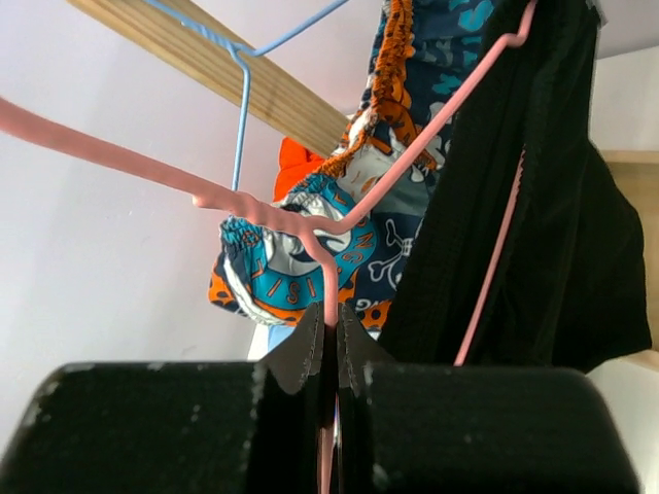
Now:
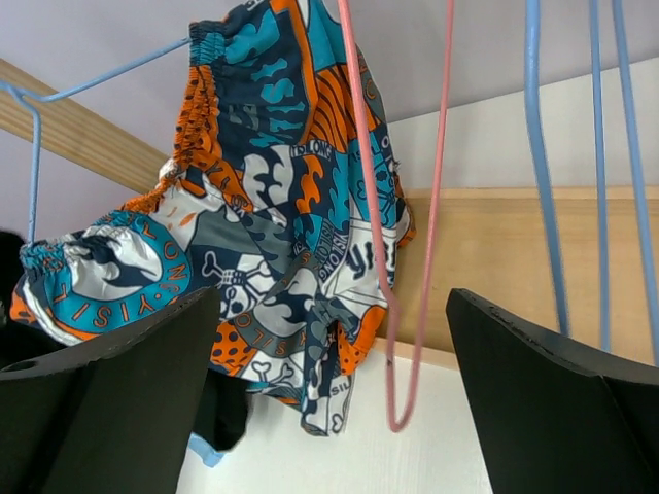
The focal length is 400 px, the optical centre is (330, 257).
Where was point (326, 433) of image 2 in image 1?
hidden
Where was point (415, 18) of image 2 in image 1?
out of view
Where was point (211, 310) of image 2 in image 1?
on the gripper
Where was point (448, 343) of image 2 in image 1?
hidden
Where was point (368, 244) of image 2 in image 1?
hidden
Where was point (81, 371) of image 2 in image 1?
on the gripper
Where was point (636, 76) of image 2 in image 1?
out of view
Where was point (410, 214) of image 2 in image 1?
hidden
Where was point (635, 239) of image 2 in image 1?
out of view
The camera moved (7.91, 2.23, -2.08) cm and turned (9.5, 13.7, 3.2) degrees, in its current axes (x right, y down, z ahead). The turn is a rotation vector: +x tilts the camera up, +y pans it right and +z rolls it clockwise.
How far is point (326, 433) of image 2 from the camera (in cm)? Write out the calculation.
Same point in image 1: hidden, so can't triangulate
Depth by eye ≈ 56.4 cm
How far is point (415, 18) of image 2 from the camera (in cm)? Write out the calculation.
Same point in image 1: out of view, so can't triangulate
Depth by eye ≈ 51.6 cm
